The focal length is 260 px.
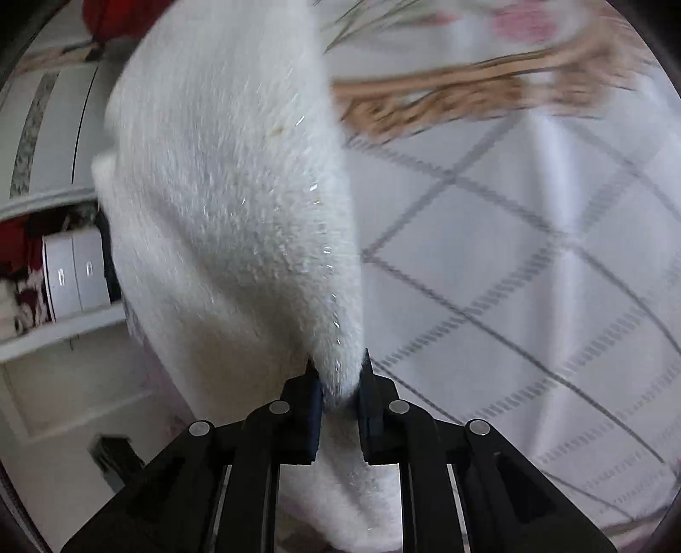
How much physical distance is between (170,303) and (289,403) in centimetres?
9.4

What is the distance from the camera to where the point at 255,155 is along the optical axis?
0.278 ft

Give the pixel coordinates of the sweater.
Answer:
(230, 204)

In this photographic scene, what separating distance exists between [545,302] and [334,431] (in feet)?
0.466

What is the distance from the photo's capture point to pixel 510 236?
132 millimetres

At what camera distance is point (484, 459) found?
54mm

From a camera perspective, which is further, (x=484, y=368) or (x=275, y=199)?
(x=484, y=368)

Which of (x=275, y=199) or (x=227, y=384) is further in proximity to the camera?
(x=227, y=384)

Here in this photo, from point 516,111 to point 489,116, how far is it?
0.065 ft

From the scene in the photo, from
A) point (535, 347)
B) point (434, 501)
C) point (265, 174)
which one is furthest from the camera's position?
point (535, 347)

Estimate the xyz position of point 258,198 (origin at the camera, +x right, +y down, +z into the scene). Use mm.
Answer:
(-30, -34, 91)

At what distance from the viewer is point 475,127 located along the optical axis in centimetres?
12.6

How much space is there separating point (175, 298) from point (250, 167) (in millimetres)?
83

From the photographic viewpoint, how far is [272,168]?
0.087m

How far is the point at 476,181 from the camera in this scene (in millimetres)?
137

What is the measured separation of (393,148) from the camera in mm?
163

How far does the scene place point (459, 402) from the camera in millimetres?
166

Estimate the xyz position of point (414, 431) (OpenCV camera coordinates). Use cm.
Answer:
(2.2, 4.2, 6.7)
